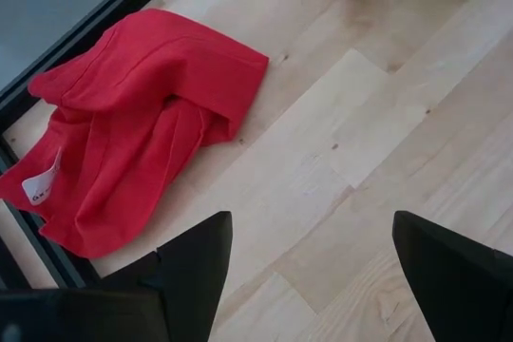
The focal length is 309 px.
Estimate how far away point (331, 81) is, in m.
0.281
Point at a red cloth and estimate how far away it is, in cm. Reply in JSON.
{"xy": [124, 124], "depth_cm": 26.5}
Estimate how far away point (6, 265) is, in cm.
27.1
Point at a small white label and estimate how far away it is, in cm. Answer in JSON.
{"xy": [43, 180], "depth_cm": 26.0}
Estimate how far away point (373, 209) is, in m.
0.249
